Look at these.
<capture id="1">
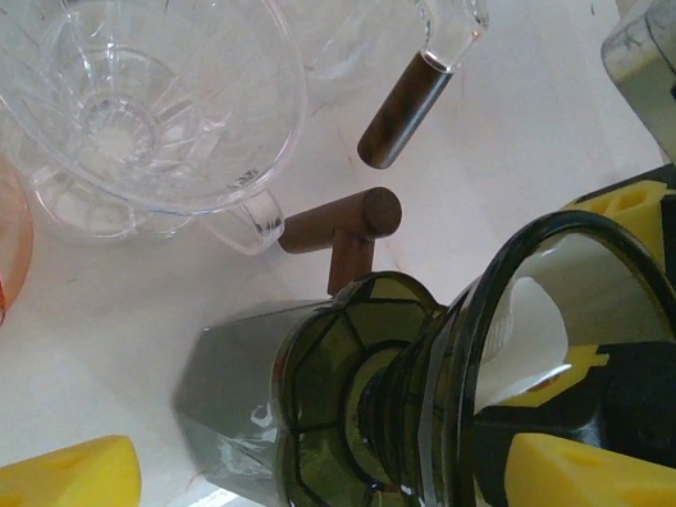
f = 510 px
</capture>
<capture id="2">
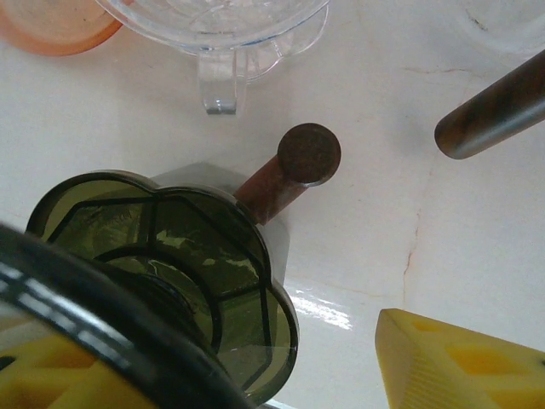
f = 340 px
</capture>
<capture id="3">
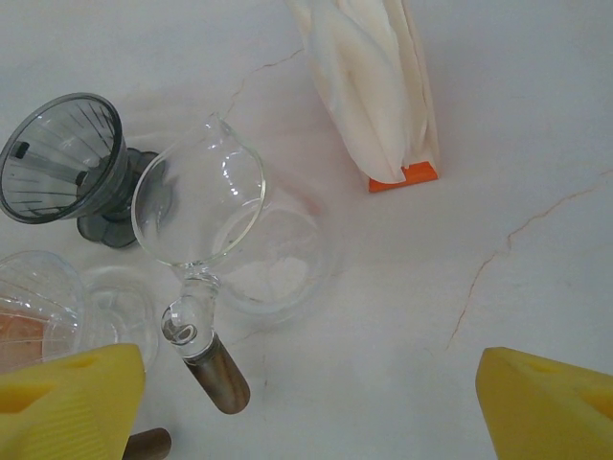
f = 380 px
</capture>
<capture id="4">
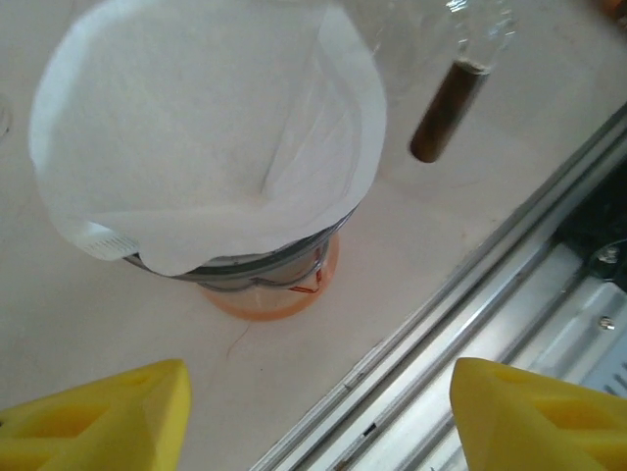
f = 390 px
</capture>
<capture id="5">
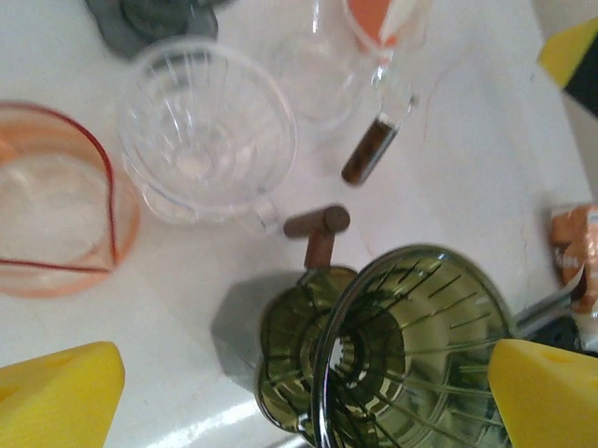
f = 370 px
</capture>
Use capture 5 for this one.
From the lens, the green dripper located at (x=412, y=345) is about 197 mm away.
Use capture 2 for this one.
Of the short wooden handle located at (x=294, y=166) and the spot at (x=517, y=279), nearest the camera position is the short wooden handle located at (x=294, y=166).
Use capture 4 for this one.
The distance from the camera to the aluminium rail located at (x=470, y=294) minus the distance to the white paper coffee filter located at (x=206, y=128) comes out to 130 mm.
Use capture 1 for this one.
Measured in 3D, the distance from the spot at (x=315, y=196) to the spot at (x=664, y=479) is 234 mm.
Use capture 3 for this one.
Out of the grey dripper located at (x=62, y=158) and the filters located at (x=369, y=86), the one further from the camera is the grey dripper.
